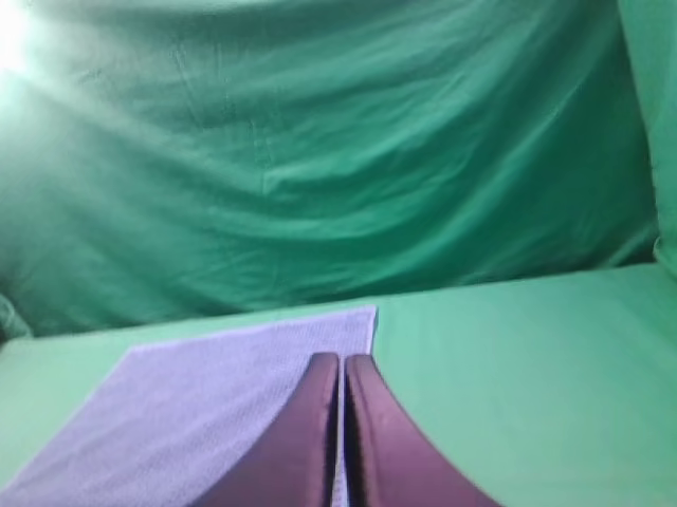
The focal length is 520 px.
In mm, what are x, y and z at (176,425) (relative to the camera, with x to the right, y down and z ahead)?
(-184, 211, 604)

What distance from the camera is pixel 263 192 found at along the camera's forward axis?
2.606 ft

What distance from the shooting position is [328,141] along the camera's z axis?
0.739 m

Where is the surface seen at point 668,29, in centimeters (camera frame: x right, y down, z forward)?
(32.7, -21.1, 52.0)

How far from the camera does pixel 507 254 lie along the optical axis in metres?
0.747

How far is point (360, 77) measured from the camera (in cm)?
69.4

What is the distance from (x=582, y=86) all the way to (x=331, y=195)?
0.354 metres

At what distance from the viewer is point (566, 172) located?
2.243ft

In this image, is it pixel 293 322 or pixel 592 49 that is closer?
pixel 592 49

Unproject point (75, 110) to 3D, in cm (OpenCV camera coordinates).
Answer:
(-39.9, -20.0, 80.5)

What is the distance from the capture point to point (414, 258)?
2.554 feet

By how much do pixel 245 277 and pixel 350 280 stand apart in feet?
0.579

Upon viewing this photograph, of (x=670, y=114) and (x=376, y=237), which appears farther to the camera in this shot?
(x=376, y=237)

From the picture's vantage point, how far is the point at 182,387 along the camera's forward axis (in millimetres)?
682

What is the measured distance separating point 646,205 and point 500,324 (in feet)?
0.835

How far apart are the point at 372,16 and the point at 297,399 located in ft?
2.129

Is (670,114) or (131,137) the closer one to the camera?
(670,114)

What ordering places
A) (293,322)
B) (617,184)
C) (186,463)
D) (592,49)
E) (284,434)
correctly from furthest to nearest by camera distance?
(293,322)
(617,184)
(592,49)
(186,463)
(284,434)

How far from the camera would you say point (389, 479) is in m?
0.072

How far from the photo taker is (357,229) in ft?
2.575

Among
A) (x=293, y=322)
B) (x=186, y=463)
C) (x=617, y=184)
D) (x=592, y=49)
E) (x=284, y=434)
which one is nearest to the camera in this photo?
(x=284, y=434)

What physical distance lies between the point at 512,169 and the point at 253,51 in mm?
382

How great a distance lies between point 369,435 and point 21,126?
0.930 metres
